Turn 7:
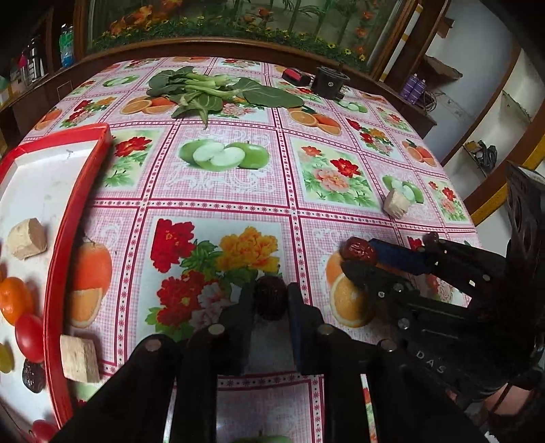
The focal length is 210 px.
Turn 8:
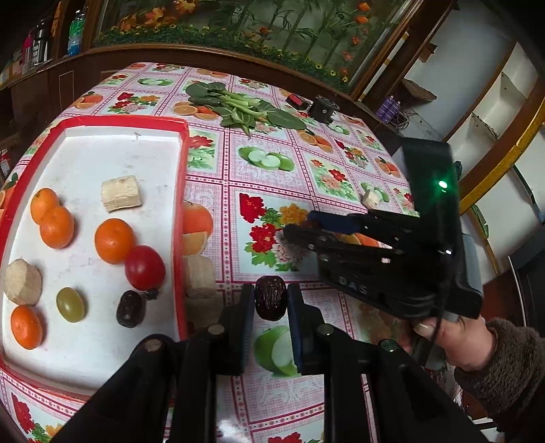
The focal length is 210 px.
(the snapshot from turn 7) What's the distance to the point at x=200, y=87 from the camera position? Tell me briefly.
8.9 inches.
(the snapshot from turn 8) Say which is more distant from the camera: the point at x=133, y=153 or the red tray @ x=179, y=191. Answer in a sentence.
The point at x=133, y=153, it's more distant.
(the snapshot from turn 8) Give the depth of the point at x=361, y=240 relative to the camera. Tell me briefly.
11.0 inches.
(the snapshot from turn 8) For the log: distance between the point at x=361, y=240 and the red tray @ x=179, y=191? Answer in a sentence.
It's about 9.5 inches.
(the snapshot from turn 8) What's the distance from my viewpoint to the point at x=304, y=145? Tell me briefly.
About 14.2 inches from the camera.
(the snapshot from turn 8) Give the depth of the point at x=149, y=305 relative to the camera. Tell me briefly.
Maybe 5.3 inches.
